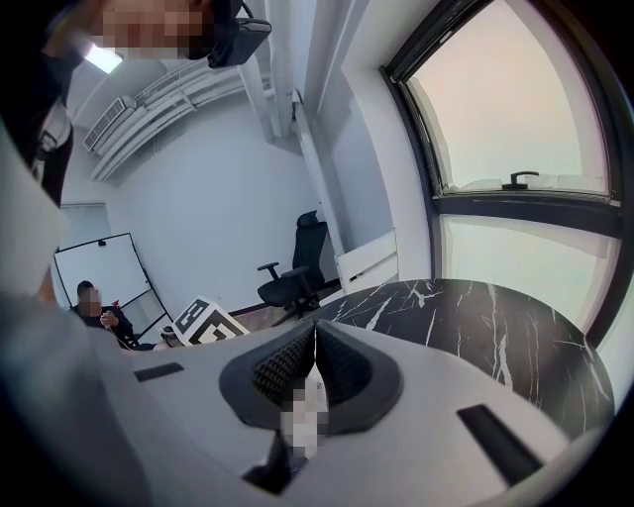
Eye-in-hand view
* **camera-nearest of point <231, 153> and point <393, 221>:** point <393, 221>
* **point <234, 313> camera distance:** 6.4 feet
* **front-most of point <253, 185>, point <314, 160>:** point <314, 160>
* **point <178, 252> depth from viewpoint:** 5.5 feet
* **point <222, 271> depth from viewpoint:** 6.0 feet
